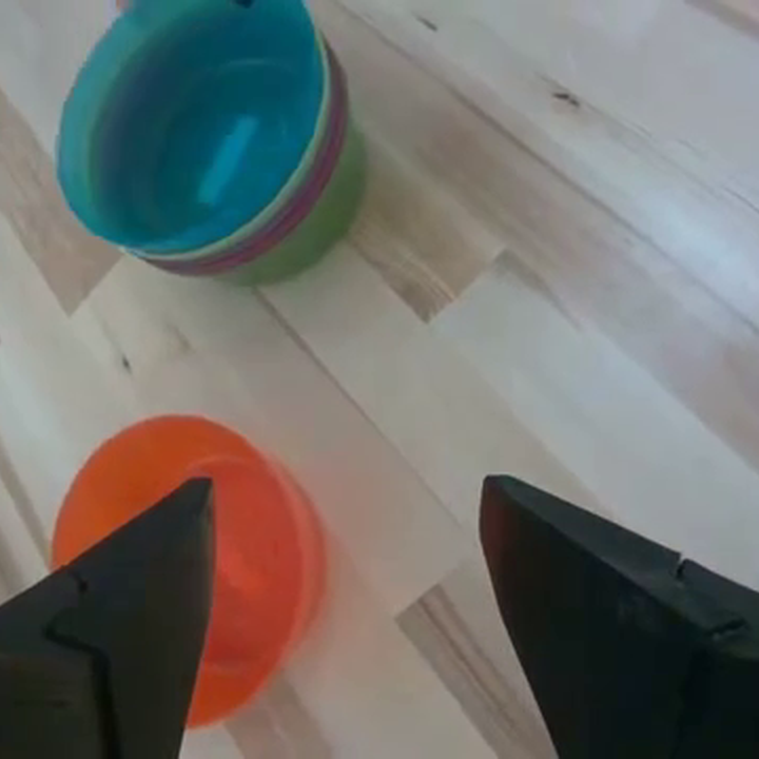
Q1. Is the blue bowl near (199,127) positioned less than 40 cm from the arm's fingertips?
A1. yes

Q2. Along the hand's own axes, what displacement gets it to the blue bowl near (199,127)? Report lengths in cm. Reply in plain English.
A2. Move the gripper 5.1 cm to the left, 5.6 cm up and 25.1 cm forward.

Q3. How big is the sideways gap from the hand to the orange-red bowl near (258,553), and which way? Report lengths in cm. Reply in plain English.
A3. Close to 2.1 cm to the left.

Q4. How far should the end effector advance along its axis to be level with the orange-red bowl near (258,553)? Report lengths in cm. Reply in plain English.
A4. Still 15.4 cm.

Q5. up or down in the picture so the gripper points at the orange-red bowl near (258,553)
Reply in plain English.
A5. Go down.

